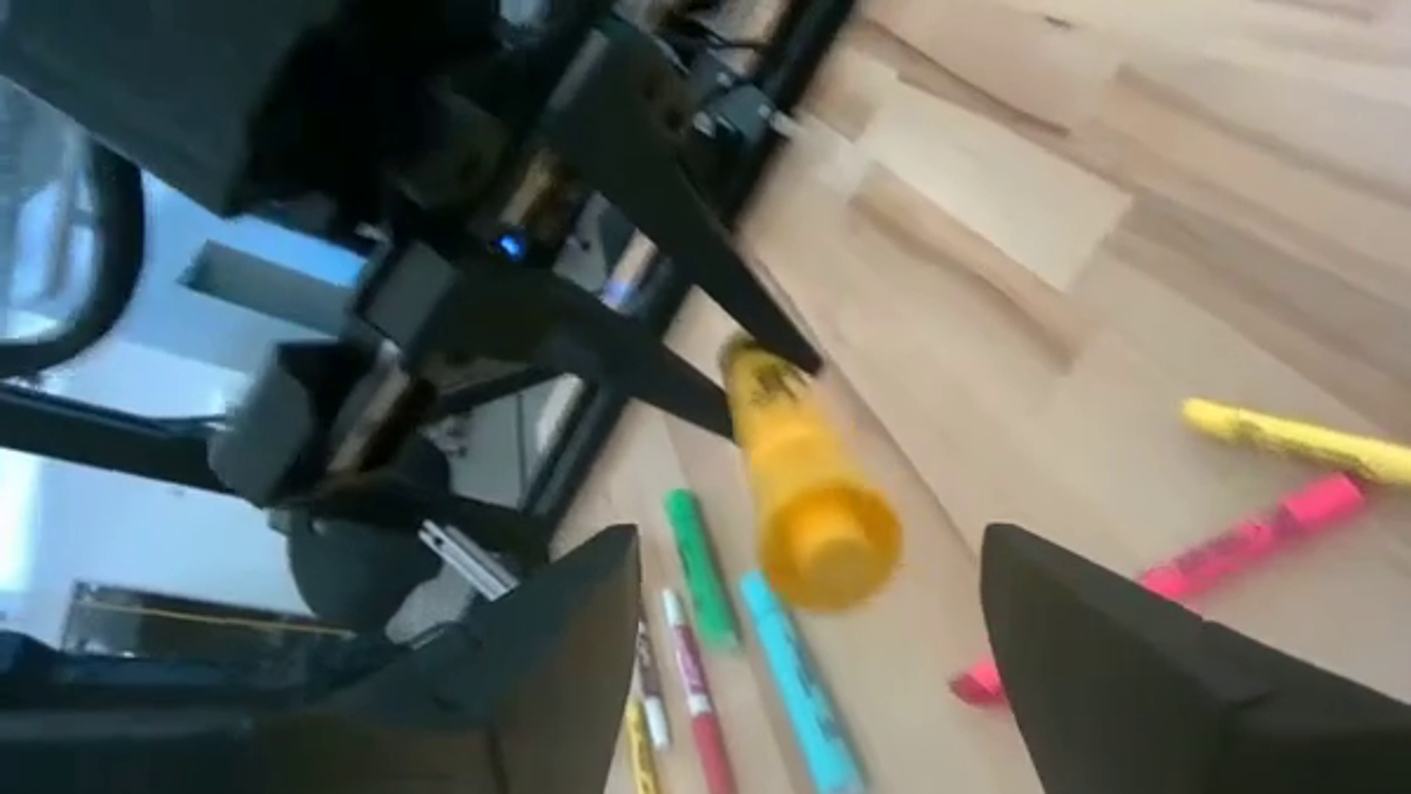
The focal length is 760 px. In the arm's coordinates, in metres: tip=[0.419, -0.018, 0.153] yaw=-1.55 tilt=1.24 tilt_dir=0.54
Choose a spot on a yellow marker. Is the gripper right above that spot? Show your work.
Yellow marker: at (827, 520)
Going straight down, the gripper lands at: (1337, 714)
Offset right in the image ≈ 0.015 m (measured in the arm's xy plane; from this camera angle, the point appears left of the landing spot)
Offset up in the image ≈ -0.003 m
Image right, in the arm's axes = (cos(yaw), sin(yaw)) = (cos(-1.55), sin(-1.55)) = (0.021, -1.000)
Image up, in the arm's axes = (-sin(yaw), cos(yaw)) = (1.000, 0.021)
Move = offset right × image right + offset up × image up = 0.015 × (0.021, -1.000) + (-0.003) × (1.000, 0.021) = (-0.003, -0.015) m
Goal = tip + move = (0.419, -0.018) + (-0.003, -0.015) = (0.416, -0.033) m
Distance to move = √((-0.003)² + (-0.015)²) = 0.015 m
Lined up (within 0.02 m)? 0.015 < 0.02, so yes
